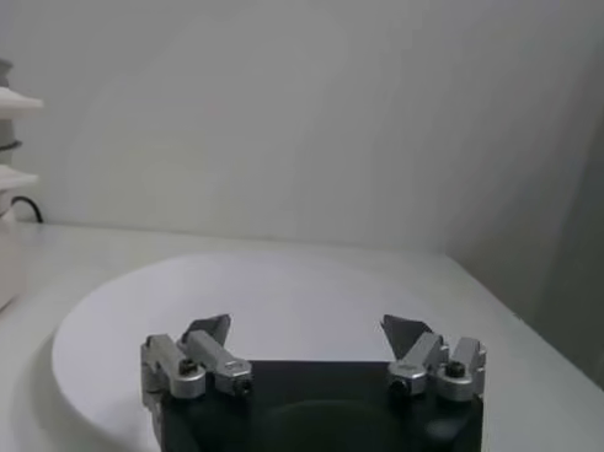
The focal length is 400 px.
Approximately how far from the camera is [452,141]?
0.607 m

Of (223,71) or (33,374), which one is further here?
(223,71)

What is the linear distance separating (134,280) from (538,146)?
59.2cm

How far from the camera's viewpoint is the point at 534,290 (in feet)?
2.251

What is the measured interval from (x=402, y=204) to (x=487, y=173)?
13.6cm

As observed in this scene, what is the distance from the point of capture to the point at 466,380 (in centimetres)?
14.7

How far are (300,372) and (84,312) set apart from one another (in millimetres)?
237

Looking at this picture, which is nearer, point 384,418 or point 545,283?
point 384,418

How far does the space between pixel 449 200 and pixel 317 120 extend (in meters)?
0.240

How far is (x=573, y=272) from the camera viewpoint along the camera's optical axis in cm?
67.8

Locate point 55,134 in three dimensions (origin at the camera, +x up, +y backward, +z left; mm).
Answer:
(136, -581, 365)

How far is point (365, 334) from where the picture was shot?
37.9 cm

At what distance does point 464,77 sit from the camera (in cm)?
58.1

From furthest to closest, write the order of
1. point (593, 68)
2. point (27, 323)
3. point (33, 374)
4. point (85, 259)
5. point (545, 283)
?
point (545, 283) > point (593, 68) > point (85, 259) > point (27, 323) > point (33, 374)

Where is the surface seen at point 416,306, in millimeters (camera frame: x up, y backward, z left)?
(-80, -402, -113)

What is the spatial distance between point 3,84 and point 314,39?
0.378 meters

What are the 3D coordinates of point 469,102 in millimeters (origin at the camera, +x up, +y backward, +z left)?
(179, -591, -242)

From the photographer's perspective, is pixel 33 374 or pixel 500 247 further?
pixel 500 247

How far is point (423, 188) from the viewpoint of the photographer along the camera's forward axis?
62.7cm

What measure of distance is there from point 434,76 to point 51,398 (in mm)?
579

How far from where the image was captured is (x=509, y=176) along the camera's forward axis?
2.056 ft

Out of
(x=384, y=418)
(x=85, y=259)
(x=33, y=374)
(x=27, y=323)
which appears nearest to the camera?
(x=384, y=418)

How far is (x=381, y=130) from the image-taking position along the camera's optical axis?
598 millimetres
